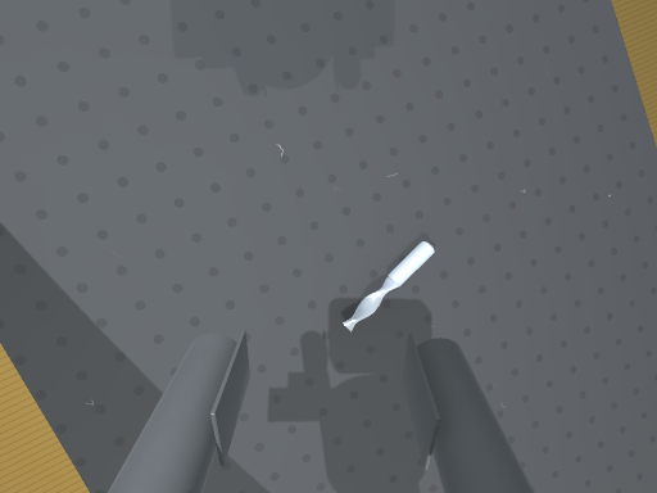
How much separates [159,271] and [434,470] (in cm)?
27.1

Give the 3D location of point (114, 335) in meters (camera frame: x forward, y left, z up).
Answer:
(0.226, 0.147, -0.061)

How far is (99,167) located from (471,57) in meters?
0.29

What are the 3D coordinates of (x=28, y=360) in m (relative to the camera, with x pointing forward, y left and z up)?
(0.217, 0.198, -0.075)

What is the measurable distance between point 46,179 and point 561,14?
41.5 cm

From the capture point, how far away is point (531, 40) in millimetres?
275

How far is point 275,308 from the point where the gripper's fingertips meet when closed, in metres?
0.16

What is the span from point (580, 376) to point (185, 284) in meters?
0.35

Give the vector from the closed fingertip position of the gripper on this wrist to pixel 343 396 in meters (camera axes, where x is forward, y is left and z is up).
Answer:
(0.169, -0.012, -0.088)

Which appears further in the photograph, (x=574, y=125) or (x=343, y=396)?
(x=574, y=125)

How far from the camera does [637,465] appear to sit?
1.034 ft

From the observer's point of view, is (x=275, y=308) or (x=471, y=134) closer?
(x=275, y=308)

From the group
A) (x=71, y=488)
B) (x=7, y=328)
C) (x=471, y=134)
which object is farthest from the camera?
(x=71, y=488)

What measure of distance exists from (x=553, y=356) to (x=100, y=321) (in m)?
0.36

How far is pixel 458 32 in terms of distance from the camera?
0.861ft

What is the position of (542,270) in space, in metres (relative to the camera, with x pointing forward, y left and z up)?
(0.286, -0.186, -0.021)

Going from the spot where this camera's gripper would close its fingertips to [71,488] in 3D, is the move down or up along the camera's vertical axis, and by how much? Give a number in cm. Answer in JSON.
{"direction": "down", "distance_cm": 61.7}

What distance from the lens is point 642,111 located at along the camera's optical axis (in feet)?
0.98

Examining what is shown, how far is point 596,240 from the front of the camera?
0.969 ft

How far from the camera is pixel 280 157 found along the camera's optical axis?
0.24 meters

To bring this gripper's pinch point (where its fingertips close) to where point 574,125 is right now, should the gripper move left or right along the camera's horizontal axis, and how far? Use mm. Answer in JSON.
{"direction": "right", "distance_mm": 214}

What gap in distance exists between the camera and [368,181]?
25.4cm

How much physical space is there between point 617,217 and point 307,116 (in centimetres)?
29.2

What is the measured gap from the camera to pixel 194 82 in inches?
8.98

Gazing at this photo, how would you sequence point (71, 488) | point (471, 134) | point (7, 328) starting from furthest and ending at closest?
1. point (71, 488)
2. point (471, 134)
3. point (7, 328)

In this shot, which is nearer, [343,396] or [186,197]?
[186,197]

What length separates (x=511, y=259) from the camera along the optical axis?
11.03 inches
